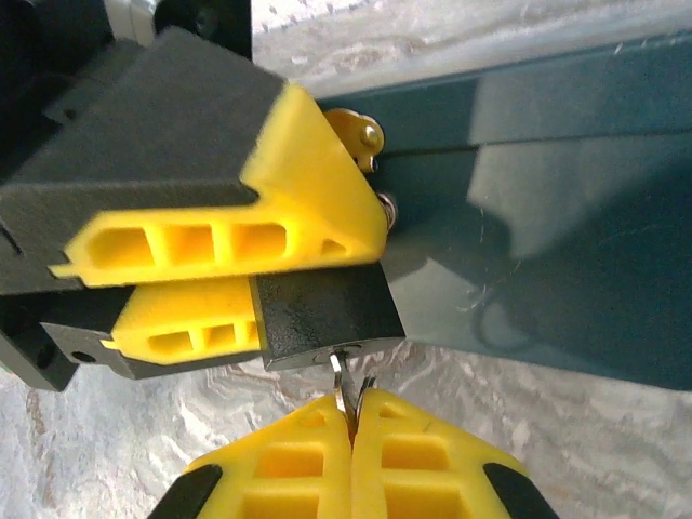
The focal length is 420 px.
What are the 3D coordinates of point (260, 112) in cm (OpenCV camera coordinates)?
(-1.7, -2.8, 8.1)

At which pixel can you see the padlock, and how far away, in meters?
[325,314], 0.090 meters

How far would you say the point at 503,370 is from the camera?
16.7cm

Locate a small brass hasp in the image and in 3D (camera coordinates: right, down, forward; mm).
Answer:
(362, 134), at (4, -31, 104)

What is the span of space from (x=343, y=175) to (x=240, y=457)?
0.058m

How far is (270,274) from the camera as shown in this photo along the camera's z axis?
0.094 m

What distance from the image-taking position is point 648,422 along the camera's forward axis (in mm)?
137

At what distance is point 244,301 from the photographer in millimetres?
100

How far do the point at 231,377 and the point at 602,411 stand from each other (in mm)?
167

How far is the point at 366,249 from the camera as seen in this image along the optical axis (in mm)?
92

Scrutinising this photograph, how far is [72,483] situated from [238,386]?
0.334 ft

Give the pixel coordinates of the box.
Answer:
[541,249]

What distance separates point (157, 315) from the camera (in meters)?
0.096

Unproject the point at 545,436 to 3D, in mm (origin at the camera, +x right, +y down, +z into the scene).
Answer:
(69, 62, 146)

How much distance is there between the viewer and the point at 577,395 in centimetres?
15.1

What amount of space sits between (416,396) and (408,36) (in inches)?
13.63

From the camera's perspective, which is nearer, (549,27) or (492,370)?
(492,370)

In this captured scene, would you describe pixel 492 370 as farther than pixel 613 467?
Yes

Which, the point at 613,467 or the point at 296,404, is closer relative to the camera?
the point at 613,467

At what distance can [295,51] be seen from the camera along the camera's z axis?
488 millimetres

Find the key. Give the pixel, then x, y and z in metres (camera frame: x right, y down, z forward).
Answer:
[344,381], at (-0.001, 0.025, 0.089)
